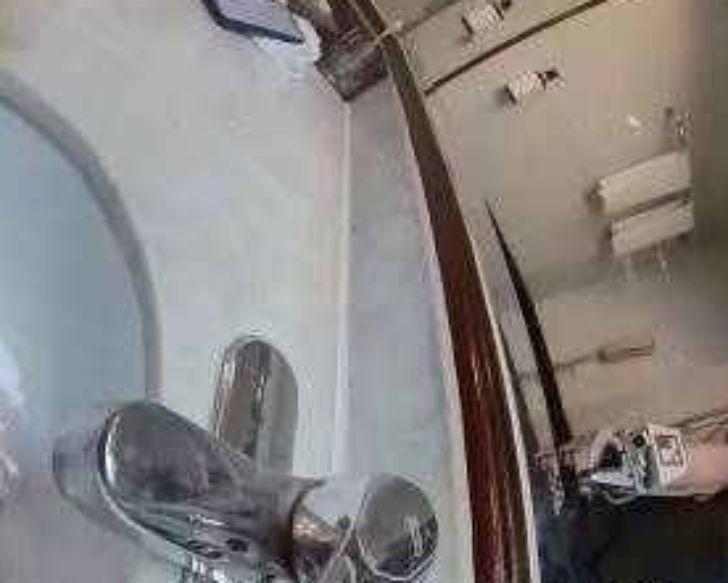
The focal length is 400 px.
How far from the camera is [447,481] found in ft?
0.751

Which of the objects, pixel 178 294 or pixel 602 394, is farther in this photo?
pixel 602 394

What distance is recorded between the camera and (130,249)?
8.61 inches

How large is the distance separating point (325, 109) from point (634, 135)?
3.906 feet

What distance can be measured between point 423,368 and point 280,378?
0.107 meters

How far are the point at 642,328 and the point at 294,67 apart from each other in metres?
1.644

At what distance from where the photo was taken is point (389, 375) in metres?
0.310

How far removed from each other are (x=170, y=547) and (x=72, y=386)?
15.5cm

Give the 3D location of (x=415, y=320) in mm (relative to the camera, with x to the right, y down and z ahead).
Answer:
(43, 23, 332)

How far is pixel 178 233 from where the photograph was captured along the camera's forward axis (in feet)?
0.818

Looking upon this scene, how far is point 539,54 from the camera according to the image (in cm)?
114.5

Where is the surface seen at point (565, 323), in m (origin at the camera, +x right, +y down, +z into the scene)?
(0.902, 0.112, 1.739)

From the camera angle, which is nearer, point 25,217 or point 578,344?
point 25,217

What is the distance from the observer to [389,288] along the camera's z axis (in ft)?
1.234

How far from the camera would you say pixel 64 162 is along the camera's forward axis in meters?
0.213

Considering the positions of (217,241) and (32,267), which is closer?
(32,267)

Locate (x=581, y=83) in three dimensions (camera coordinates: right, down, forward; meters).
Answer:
(0.680, -0.667, 1.187)

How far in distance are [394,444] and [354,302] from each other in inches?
6.34

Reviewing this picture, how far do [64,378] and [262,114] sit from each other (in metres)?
0.353

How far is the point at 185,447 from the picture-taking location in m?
0.088

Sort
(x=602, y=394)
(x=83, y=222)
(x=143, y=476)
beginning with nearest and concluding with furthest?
1. (x=143, y=476)
2. (x=83, y=222)
3. (x=602, y=394)

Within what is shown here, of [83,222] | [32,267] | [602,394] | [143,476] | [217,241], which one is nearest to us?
[143,476]

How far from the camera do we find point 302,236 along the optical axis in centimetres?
38.8
